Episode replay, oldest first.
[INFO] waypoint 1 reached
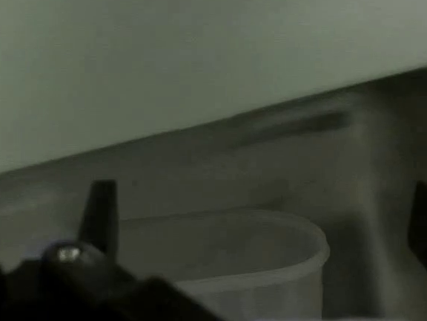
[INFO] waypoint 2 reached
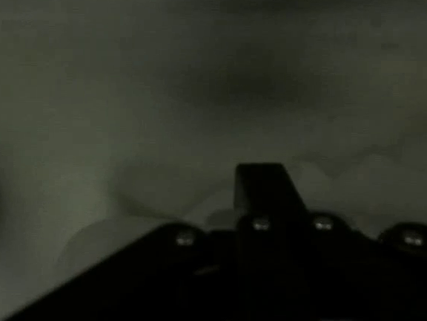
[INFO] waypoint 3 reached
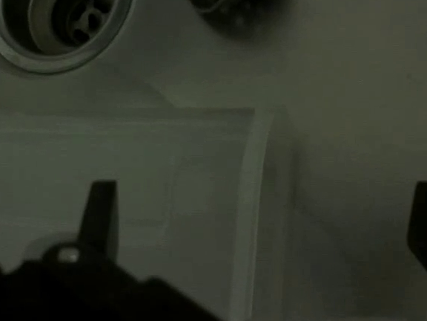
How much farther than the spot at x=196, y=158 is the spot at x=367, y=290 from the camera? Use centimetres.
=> Approx. 4.5 cm
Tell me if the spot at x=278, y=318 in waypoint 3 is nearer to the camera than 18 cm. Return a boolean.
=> False
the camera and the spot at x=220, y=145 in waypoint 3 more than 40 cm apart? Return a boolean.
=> False
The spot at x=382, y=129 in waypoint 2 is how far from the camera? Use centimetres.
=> Approx. 25.0 cm
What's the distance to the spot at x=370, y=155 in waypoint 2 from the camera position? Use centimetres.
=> Approx. 25.3 cm
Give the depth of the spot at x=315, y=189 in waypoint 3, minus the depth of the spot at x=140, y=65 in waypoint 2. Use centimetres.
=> 4.2 cm
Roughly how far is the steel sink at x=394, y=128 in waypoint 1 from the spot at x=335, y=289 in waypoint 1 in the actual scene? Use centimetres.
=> Approx. 12.5 cm
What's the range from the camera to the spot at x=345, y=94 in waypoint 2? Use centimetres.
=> Approx. 24.5 cm
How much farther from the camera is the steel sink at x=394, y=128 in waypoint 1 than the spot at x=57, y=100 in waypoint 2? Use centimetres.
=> 12.8 cm
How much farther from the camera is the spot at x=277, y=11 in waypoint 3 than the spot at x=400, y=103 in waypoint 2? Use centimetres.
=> 5.2 cm
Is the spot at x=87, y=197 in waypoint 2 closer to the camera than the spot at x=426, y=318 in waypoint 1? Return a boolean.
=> True
